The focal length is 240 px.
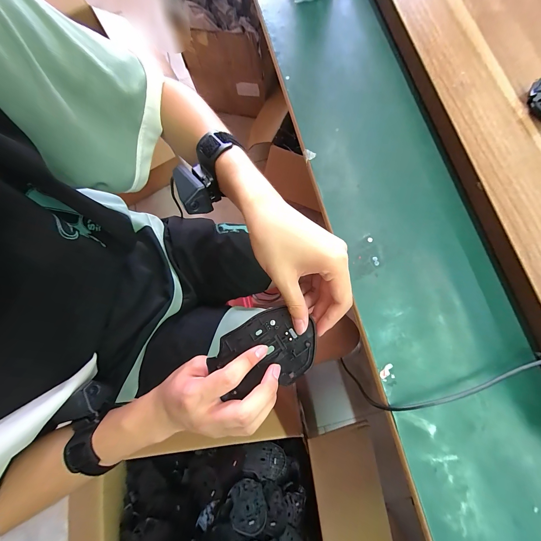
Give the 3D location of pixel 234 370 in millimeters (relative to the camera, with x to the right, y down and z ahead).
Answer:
(-33, 91, 221)

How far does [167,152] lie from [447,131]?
790mm

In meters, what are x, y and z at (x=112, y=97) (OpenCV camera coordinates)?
(-0.167, -0.182, 0.255)

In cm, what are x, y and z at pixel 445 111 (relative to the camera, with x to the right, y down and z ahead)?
(22.7, -20.6, 31.4)

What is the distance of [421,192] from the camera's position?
1.141ft

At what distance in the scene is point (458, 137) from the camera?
0.31 metres

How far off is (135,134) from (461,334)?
46.0cm

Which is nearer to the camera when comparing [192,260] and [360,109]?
[360,109]

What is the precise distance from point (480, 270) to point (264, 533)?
2.179 feet

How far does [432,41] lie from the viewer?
33.8 centimetres

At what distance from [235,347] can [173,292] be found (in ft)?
0.75

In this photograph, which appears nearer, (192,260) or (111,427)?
(111,427)

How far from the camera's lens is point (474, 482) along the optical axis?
10.00 inches

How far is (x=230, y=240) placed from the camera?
477mm

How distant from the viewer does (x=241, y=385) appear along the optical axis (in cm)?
24.8

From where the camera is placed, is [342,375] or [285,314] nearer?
[285,314]

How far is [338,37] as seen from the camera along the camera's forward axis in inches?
15.15

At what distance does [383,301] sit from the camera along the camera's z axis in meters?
0.30

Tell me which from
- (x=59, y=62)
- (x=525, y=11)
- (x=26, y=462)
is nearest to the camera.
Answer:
(x=59, y=62)

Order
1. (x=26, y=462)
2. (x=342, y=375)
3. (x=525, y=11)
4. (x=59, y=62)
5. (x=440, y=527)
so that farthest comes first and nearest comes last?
(x=342, y=375) → (x=525, y=11) → (x=26, y=462) → (x=440, y=527) → (x=59, y=62)

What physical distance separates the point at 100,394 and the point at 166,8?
2282 mm

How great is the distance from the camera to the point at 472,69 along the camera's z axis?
321 mm

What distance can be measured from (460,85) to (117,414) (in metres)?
0.59
